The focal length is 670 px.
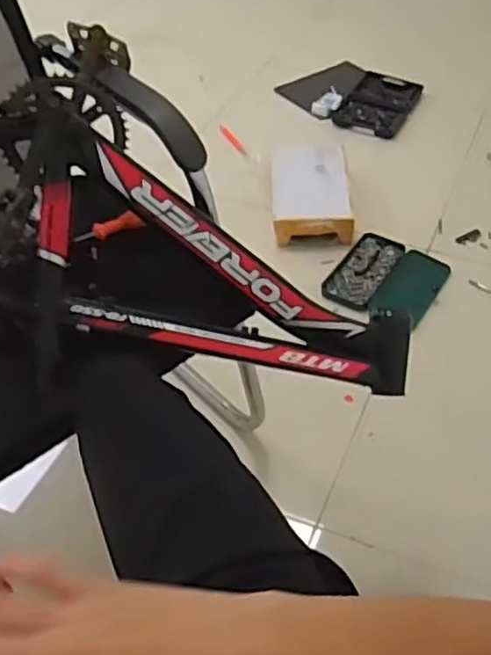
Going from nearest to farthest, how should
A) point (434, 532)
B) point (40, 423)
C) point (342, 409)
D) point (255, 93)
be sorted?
point (40, 423) < point (434, 532) < point (342, 409) < point (255, 93)

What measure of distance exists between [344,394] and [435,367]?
0.630 ft

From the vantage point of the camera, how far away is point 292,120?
1.985 metres

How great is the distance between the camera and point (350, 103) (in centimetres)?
205.8

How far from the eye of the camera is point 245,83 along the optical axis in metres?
2.208

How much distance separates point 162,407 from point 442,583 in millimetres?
661

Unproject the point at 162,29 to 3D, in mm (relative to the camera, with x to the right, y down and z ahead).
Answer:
(-314, -1174, 2662)

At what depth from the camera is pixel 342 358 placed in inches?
35.63

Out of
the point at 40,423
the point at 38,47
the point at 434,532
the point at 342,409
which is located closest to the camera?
the point at 40,423

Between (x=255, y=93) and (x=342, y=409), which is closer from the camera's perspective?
(x=342, y=409)

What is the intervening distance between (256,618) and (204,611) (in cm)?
2.6

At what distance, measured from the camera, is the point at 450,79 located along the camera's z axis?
2.247 meters

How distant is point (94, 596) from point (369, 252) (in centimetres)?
136.5

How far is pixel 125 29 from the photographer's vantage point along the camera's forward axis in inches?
103.64

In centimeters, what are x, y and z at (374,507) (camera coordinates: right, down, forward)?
(23.7, 32.3, 119.4)

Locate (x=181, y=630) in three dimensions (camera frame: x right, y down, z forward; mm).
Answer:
(-27, 137, 316)

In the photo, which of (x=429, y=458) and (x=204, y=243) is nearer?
(x=204, y=243)

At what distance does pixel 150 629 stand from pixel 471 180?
5.685 feet

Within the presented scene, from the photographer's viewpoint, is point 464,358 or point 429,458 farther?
point 464,358

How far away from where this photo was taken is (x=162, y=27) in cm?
266.8

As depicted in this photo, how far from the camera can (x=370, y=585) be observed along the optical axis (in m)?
1.119

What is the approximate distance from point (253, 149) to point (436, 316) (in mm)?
772

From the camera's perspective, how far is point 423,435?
124.3 cm
